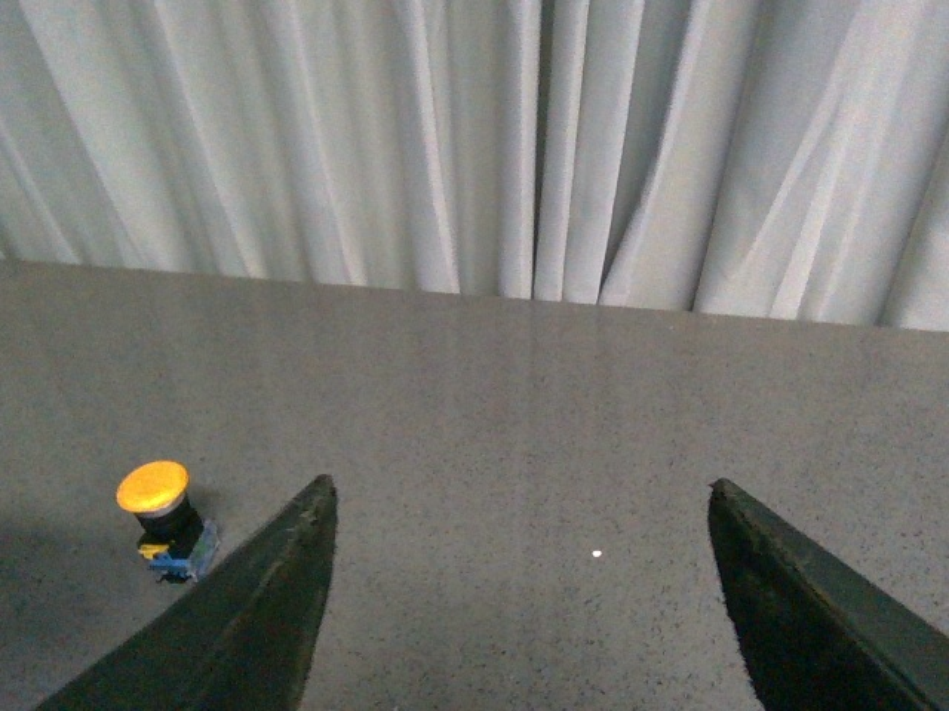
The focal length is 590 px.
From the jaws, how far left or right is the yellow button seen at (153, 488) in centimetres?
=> Lining my fingers up with the yellow button seen at (153, 488) takes a sideways move of 19.0 centimetres to the left.
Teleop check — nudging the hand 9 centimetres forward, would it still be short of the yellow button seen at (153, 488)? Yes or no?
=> yes
